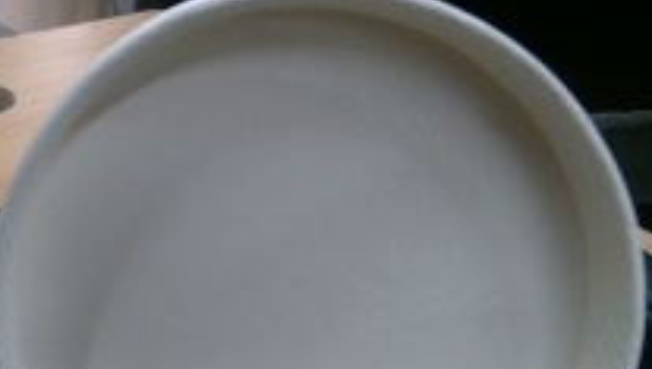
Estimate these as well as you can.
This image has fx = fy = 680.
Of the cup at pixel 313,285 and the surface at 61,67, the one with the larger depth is the surface at 61,67.
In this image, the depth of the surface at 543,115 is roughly eight centimetres.
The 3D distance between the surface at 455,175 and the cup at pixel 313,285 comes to two centimetres.
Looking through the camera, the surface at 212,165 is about eight centimetres away.
